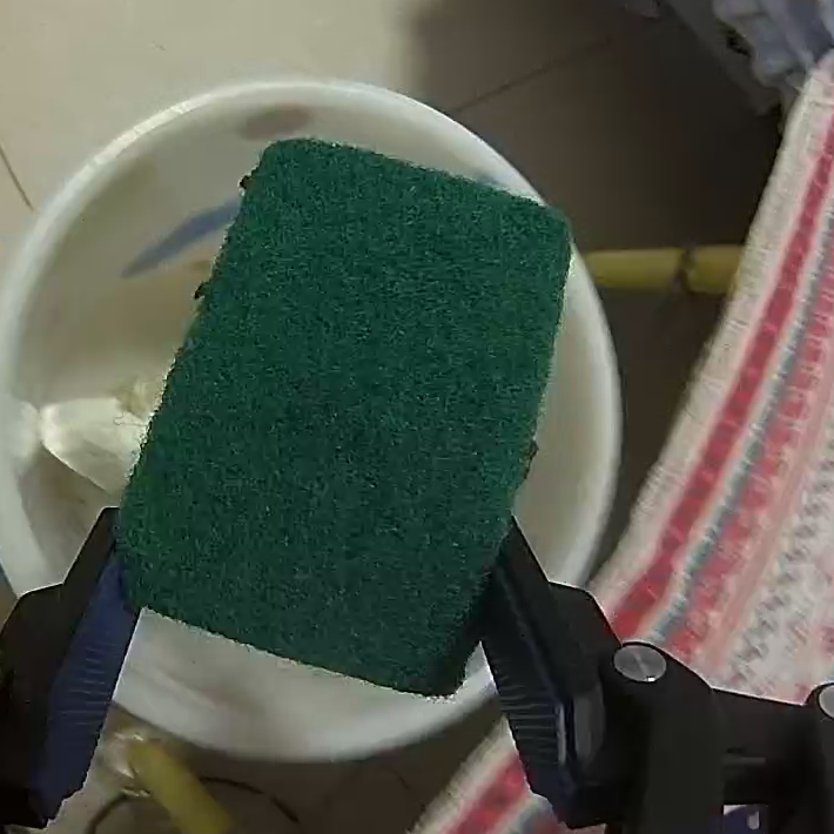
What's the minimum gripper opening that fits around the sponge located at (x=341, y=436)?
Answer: about 54 mm
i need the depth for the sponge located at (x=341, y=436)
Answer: about 103 mm
